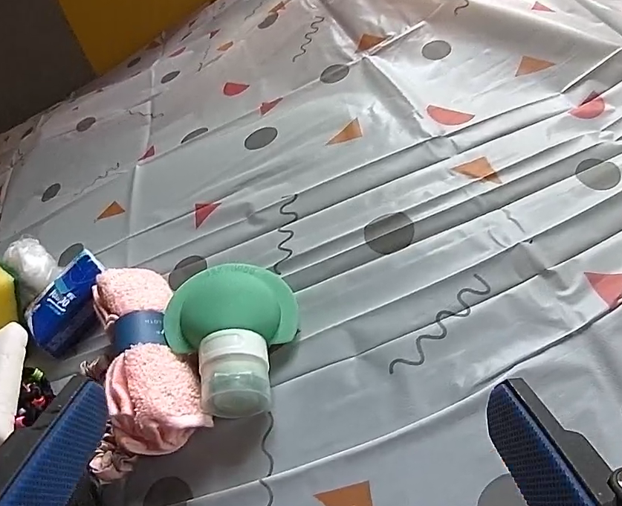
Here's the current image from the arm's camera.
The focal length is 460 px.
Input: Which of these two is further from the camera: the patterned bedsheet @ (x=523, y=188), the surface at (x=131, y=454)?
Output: patterned bedsheet @ (x=523, y=188)
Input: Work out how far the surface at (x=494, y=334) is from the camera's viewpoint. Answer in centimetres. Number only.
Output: 21.0
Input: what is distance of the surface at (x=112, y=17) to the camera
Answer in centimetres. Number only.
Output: 77.3
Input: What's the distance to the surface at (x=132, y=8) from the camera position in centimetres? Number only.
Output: 76.8
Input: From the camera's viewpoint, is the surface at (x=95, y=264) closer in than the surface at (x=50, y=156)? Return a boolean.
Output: True
